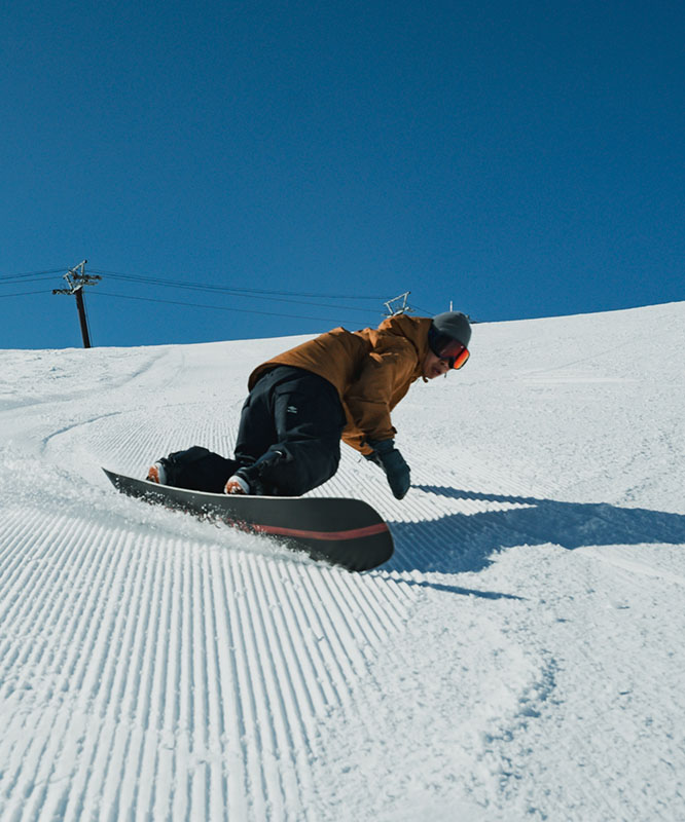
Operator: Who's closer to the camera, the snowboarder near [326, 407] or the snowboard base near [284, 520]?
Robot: The snowboard base sits closer.
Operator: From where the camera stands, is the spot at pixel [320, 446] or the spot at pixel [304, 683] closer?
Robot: That would be the spot at pixel [304, 683].
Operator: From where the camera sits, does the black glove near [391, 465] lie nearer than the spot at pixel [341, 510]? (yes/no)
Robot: No
